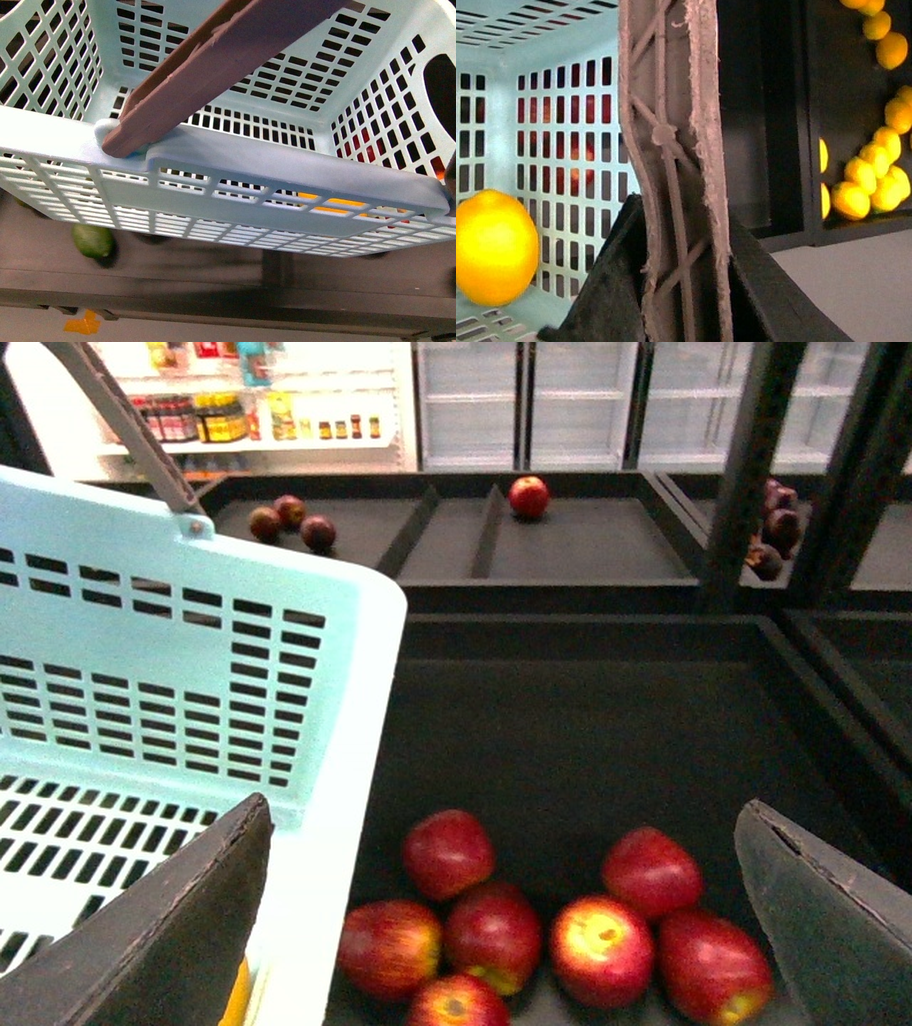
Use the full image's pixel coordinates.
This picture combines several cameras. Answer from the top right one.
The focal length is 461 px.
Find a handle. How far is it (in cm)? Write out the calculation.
Location: (666, 59)
Edges: (618, 105), (717, 102)
Size in the image = √((717 − 618)² + (105 − 102)²) = 99 px
Physical size ≈ 1.6 cm
Distance = focal length × physical size / size in the image = 461 × 1.6 / 99 = 7.5 cm
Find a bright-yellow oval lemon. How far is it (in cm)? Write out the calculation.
Location: (492, 248)
Edges: (463, 202), (520, 295)
Size in the image = √((520 − 463)² + (295 − 202)²) = 109 px
Physical size ≈ 7.8 cm
Distance = focal length × physical size / size in the image = 461 × 7.8 / 109 = 33.0 cm
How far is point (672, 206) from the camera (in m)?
0.072
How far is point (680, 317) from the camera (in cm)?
7.3
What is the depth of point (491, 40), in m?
0.337
